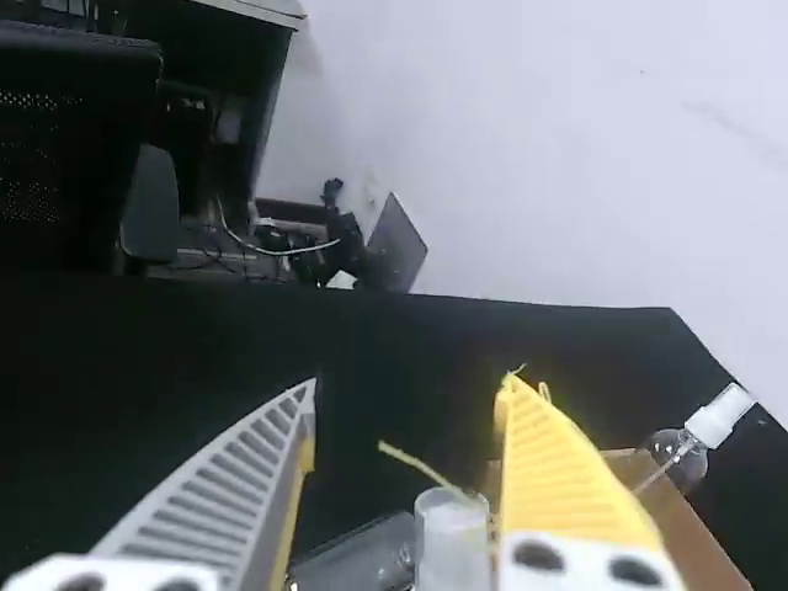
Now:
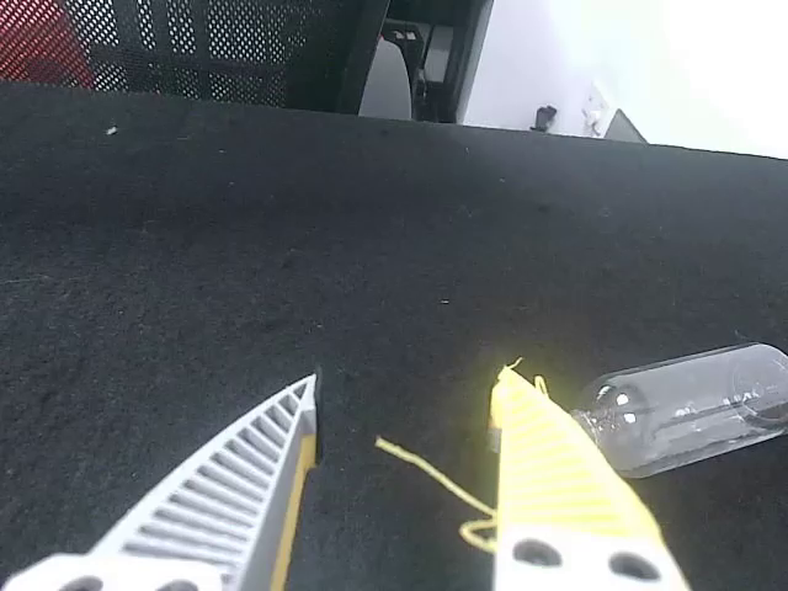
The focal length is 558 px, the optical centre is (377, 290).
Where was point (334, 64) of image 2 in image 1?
[87, 220]
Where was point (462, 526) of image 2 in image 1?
out of view
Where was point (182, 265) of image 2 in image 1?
out of view
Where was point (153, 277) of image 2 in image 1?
out of view
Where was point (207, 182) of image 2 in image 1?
out of view
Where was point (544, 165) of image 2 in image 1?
[285, 318]
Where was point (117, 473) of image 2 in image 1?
out of view
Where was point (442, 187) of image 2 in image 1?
[189, 350]
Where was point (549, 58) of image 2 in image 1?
[333, 138]
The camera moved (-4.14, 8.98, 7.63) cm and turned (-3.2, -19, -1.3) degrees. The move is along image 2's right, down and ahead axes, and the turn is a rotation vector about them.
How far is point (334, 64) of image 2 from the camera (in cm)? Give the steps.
Same point in image 1: (87, 220)
Lens distortion: small
Without the rotation = (87, 220) rotated by (3.2, 19, 1.3) degrees = (294, 193)
Disparity in y = 193 - 64 = 129 px
Pixels from centre = 193 - 290 = -97 px
Depth = (focal length * move down - pixels from centre * move ahead) / disparity = (558 * 8.98 - (-97) * 7.63) / 129 = (5010.84 - (-740.11)) / 129 = 5750.95 / 129 = 44.6 cm
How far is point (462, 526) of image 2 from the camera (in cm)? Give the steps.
Same point in image 1: out of view, so can't triangulate
Depth by eye ≈ 21.3 cm
